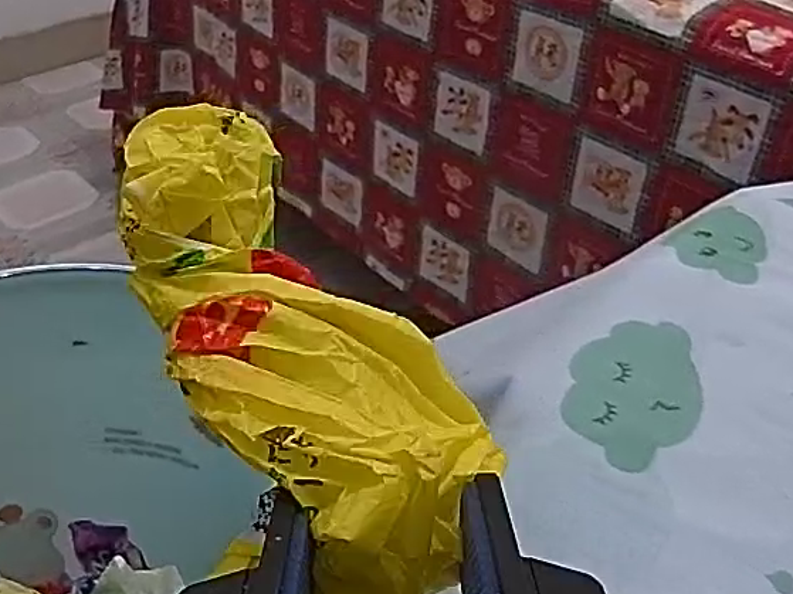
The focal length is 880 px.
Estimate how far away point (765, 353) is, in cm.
28.2
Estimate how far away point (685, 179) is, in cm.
72.5
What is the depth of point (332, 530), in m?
0.111
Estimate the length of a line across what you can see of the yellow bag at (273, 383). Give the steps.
Real size ≈ 3.9 cm
Edges: (196, 420), (409, 320)
Size in pixels = √((409 - 196)² + (420 - 320)²) = 235 px
